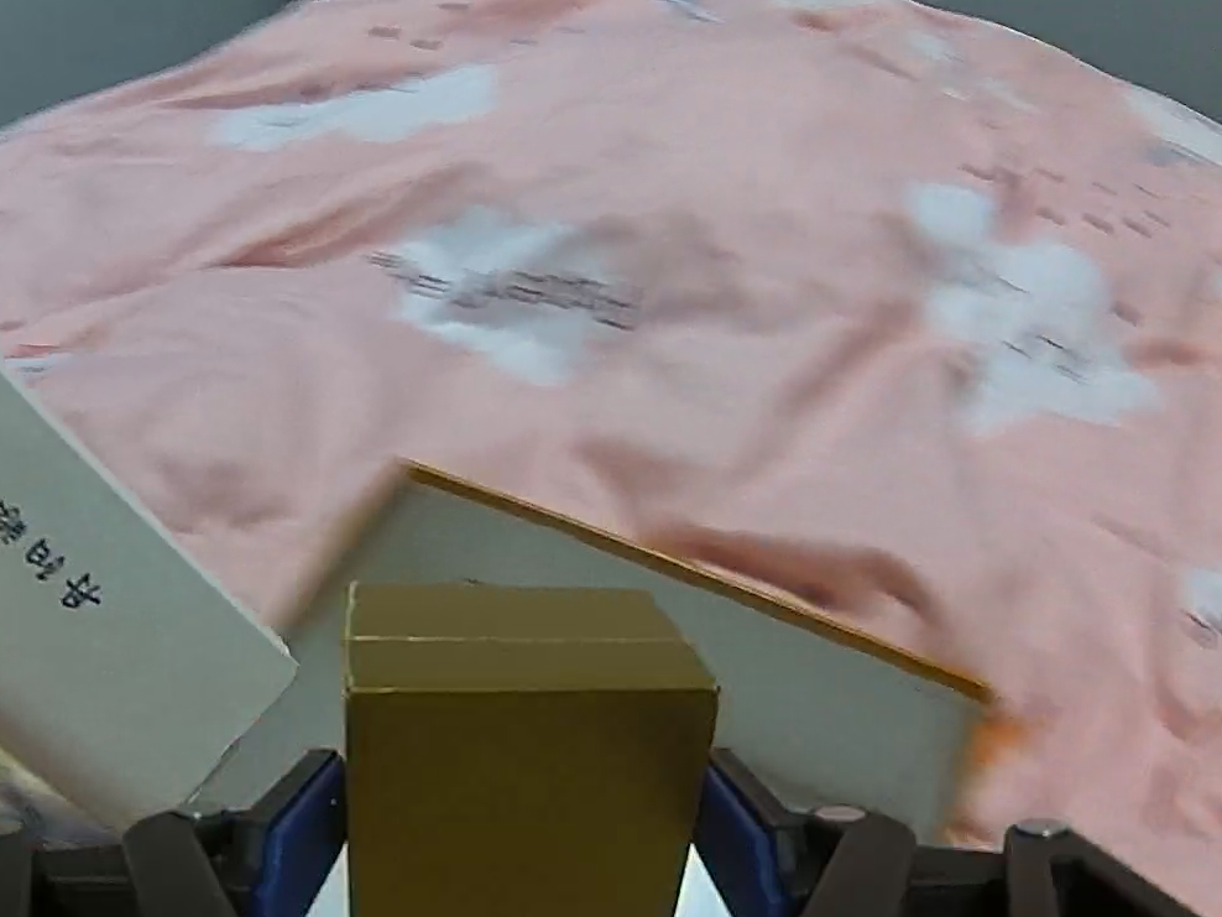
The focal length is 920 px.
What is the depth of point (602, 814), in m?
0.115
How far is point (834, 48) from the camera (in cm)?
51.6
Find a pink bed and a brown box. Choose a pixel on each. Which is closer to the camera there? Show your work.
Pink bed: at (787, 274), depth ≈ 43.1 cm
Brown box: at (527, 781), depth ≈ 11.3 cm
Depths: 11.3 < 43.1
Answer: brown box
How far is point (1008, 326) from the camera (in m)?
0.449
